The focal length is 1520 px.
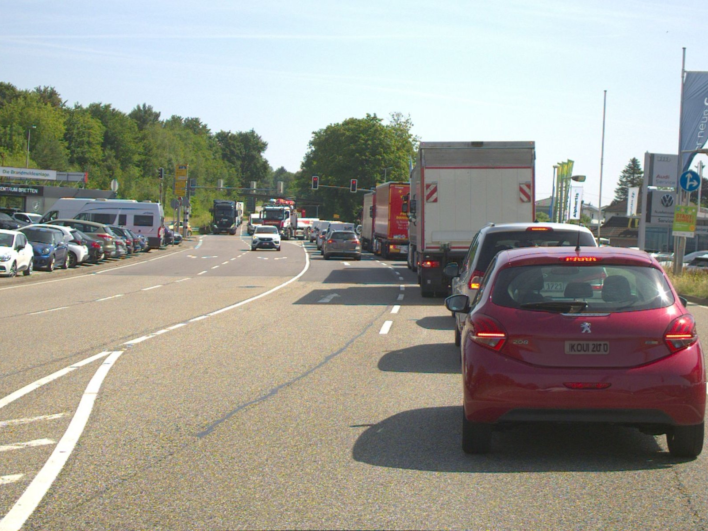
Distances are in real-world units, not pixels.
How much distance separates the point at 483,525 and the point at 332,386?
7489mm

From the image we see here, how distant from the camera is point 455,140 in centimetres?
3444

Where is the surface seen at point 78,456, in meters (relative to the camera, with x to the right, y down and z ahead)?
(-1.92, 1.32, 10.57)

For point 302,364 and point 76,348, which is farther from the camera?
point 76,348

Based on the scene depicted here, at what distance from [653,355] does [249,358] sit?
9298 mm

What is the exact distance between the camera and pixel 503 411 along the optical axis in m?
10.2

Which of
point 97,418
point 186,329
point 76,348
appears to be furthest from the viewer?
point 186,329

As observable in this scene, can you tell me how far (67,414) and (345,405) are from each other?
2.56 metres

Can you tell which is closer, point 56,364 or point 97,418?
point 97,418

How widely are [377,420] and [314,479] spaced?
3256 mm

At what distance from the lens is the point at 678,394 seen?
10.1m

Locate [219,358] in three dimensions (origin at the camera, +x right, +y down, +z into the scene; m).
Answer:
(-1.67, 1.15, 18.84)

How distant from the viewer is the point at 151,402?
45.6 ft

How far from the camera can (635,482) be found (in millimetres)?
9650

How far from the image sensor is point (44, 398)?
14183 mm

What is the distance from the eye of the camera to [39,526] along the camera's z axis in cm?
808

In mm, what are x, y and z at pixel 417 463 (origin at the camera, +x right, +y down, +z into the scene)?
(440, 1349, 10427)

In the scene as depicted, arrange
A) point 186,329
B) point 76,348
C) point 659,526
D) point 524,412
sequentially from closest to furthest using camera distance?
point 659,526 < point 524,412 < point 76,348 < point 186,329

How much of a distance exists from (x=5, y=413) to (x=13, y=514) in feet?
16.1

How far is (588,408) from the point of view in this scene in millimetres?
10079

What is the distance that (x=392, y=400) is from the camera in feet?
47.4

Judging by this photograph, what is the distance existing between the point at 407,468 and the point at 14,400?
5.03 m

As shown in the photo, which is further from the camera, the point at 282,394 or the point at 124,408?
the point at 282,394
